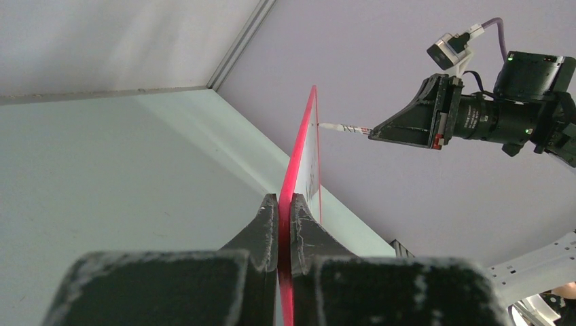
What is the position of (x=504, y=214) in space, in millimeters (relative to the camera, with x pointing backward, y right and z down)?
(-785, 581, 140)

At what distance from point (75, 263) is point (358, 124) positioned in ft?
2.307

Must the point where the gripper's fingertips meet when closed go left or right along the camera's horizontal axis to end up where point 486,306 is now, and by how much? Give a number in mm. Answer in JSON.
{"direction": "right", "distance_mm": 23}

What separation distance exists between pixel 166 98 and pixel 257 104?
292 mm

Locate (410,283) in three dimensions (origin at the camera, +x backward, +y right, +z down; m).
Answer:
(-0.033, 0.014, 0.014)

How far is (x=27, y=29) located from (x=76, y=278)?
1.576 ft

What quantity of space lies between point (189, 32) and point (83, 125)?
0.311 meters

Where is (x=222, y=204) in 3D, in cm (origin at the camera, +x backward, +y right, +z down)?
(-50.0, -11.6, 7.0)

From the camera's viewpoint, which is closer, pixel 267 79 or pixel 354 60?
pixel 354 60

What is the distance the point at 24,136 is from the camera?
0.359m

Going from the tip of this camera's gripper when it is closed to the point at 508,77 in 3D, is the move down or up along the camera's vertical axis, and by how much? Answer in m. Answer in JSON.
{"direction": "up", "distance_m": 0.129}

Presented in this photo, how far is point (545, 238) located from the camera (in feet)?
2.561

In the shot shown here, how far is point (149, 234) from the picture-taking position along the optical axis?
0.366 metres

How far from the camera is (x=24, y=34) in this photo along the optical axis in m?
0.362

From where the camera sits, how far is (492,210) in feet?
2.595

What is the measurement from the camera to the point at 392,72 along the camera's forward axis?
2.512 feet

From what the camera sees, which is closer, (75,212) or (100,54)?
(75,212)

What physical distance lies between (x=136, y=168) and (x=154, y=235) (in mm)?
123

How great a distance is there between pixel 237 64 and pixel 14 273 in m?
0.726

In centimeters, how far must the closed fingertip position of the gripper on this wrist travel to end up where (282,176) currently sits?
58.1

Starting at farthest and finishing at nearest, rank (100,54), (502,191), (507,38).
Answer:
(502,191) → (507,38) → (100,54)

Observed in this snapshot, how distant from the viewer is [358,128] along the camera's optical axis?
0.430 meters

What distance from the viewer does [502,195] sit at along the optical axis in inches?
30.48

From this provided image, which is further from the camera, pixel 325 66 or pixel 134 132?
pixel 325 66

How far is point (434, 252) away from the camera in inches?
33.72

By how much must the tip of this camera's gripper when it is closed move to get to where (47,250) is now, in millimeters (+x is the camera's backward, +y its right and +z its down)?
(-132, -235, 66)

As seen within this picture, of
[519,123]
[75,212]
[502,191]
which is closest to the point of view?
[75,212]
